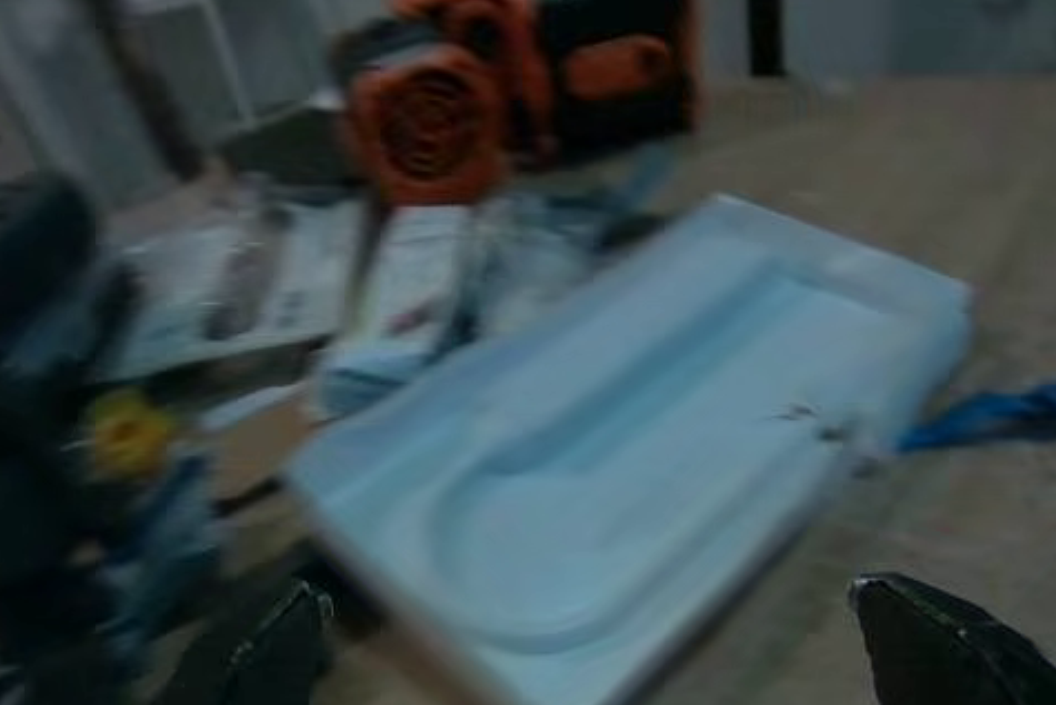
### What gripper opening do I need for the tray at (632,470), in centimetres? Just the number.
10.1

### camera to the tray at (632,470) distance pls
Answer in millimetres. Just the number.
256

